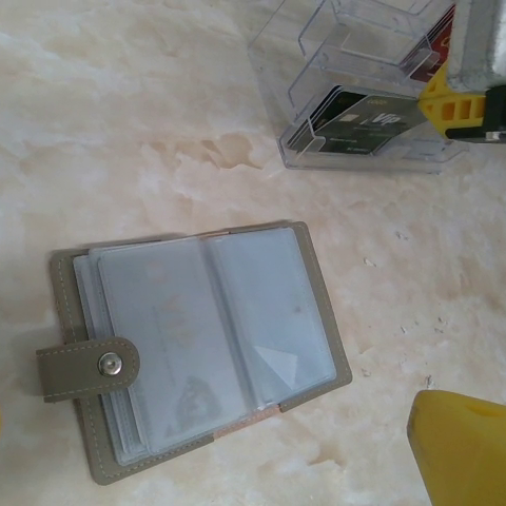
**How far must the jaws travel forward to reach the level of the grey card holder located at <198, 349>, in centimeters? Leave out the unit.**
9.4

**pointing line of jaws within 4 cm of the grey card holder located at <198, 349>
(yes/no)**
no

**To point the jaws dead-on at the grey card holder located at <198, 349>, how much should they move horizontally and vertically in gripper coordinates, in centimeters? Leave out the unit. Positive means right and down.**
[-0.2, 5.8]

